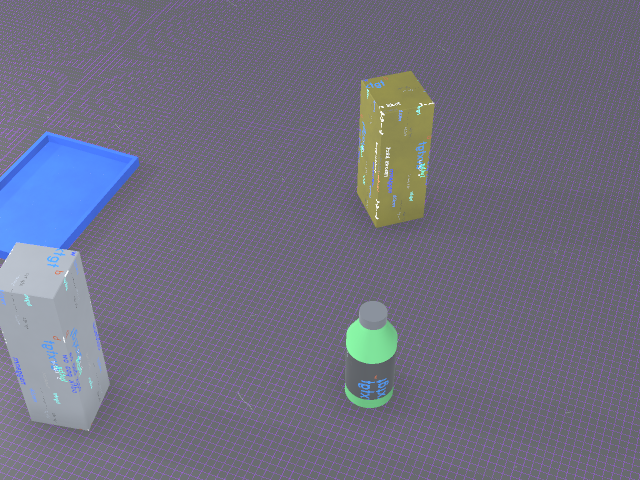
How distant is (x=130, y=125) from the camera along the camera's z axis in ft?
4.93

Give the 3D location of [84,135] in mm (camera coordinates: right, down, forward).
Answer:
(-352, -156, 1485)

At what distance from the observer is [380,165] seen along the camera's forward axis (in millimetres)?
1264

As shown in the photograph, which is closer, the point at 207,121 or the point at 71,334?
the point at 71,334

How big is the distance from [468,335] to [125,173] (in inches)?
21.17

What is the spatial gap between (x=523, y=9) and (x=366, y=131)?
0.61 meters

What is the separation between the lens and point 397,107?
1217 millimetres

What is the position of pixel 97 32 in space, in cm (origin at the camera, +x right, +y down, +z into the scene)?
(-37.9, -35.3, 169.1)

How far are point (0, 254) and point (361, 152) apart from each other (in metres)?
0.49

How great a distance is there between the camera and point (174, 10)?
174.3 cm

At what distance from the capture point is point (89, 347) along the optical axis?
1065 millimetres

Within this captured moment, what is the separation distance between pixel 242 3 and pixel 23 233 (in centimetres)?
65.1

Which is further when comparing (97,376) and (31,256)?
(97,376)

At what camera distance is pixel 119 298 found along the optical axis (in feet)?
4.08

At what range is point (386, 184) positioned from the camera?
4.231 ft

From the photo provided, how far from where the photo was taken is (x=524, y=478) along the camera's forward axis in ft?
3.47

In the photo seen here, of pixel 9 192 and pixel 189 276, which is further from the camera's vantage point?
pixel 9 192
